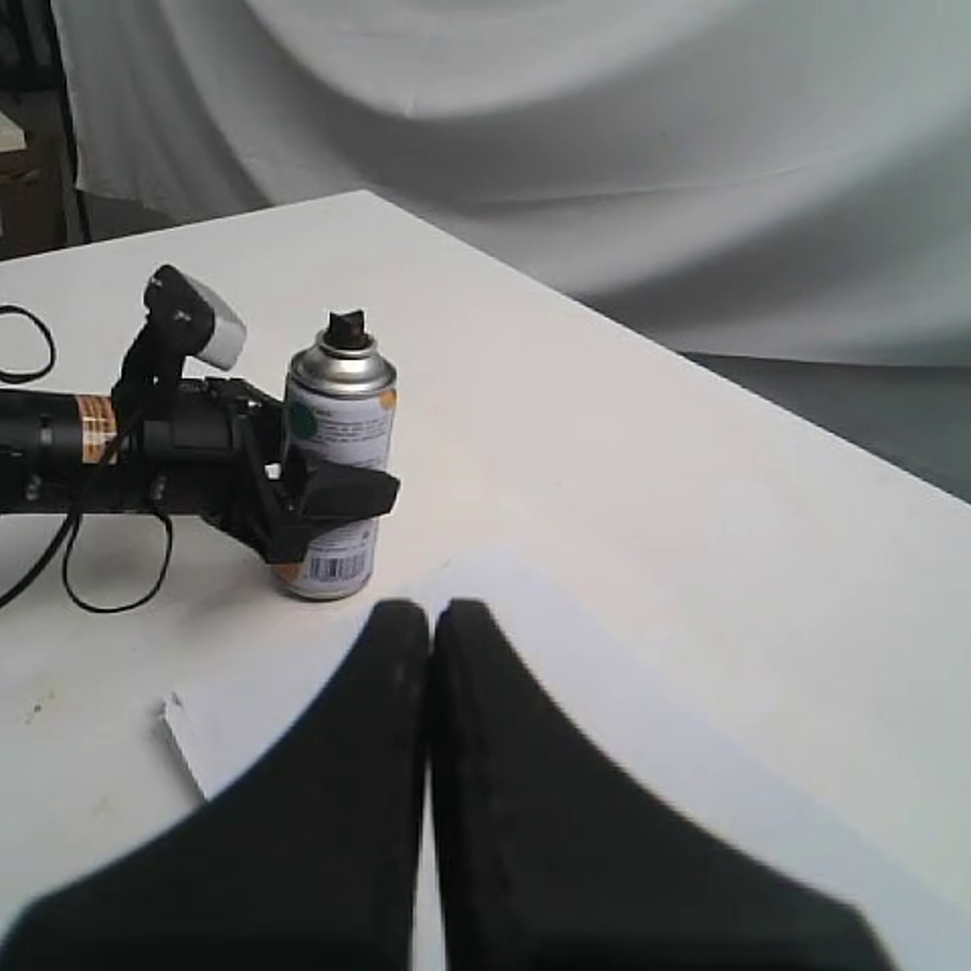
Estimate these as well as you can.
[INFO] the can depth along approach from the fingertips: 35 cm
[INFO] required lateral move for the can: left
